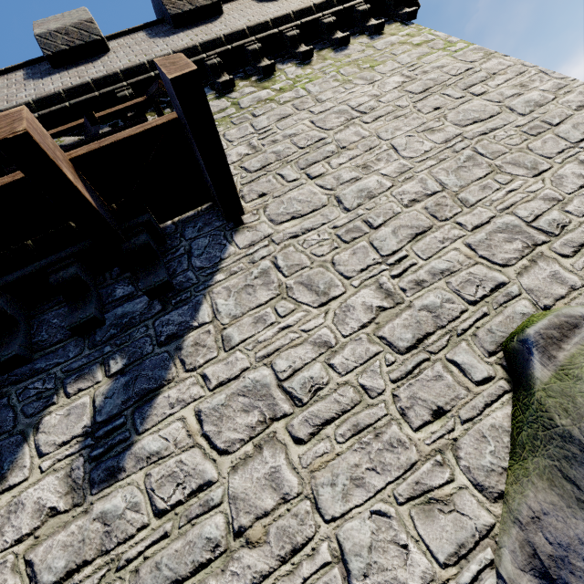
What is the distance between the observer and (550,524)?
1946 millimetres

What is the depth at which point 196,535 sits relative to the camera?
7.59 ft

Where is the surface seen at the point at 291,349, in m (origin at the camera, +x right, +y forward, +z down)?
(0.00, 3.04, 0.60)

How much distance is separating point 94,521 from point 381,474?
242 cm

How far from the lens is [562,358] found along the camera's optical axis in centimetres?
239

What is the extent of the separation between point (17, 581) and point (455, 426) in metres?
3.73

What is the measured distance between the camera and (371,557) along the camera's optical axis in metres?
2.13

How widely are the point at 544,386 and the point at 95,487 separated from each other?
3.87m

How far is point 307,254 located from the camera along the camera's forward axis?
12.1 ft

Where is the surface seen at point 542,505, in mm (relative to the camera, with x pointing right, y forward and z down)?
(1731, 2018, 1479)

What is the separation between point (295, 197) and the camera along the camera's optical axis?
427cm

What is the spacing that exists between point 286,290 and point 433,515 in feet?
7.85

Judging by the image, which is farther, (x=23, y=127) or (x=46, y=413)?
(x=46, y=413)

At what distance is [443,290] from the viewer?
321 centimetres

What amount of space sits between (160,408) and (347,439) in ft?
5.94

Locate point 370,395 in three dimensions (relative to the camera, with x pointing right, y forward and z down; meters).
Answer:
(0.74, 2.72, 0.96)

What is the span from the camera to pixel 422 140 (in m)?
4.64

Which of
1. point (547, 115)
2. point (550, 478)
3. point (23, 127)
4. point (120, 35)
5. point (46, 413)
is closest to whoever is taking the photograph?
point (550, 478)

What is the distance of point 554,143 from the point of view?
427cm

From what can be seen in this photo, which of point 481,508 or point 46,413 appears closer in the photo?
point 481,508

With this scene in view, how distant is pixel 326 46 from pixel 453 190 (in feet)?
18.2

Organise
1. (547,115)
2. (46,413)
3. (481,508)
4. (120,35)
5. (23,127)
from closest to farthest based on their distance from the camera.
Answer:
(481,508), (23,127), (46,413), (547,115), (120,35)
